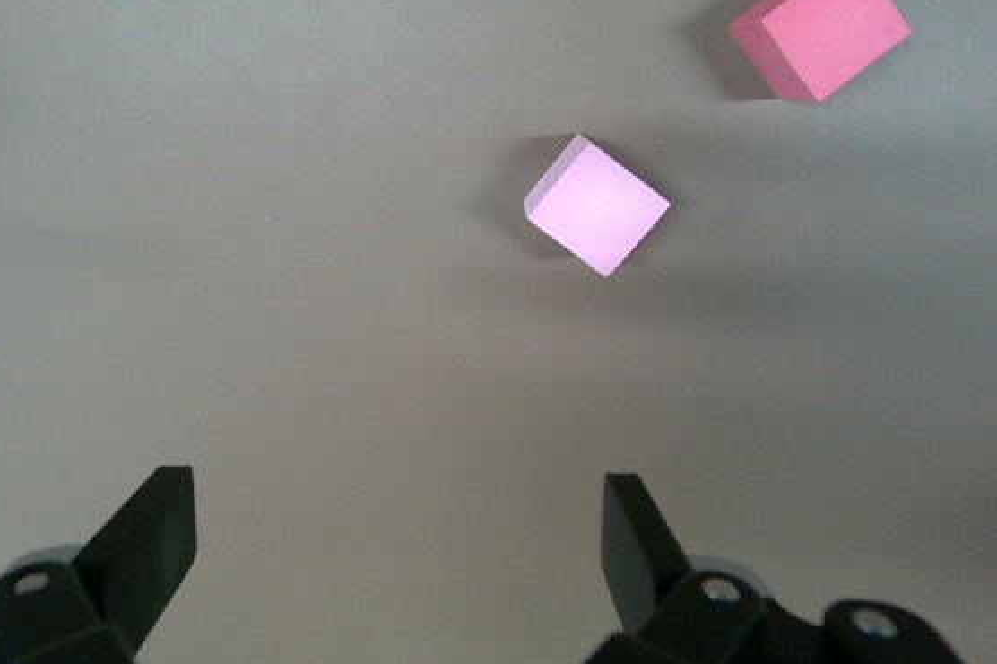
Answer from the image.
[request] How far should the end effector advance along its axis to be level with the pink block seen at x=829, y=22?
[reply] The pink block seen at x=829, y=22 is 24.0cm ahead.
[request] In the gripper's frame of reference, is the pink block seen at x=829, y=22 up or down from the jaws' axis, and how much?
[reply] Looks like 16.8cm up.
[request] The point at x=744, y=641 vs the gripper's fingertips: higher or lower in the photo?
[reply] In the photo, the point at x=744, y=641 appears lower than the gripper's fingertips.
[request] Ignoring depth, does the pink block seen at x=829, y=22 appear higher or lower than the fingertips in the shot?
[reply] The pink block seen at x=829, y=22 is higher in the shot.
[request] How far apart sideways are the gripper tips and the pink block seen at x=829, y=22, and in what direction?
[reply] Roughly 22.7cm to the right for the pink block seen at x=829, y=22.
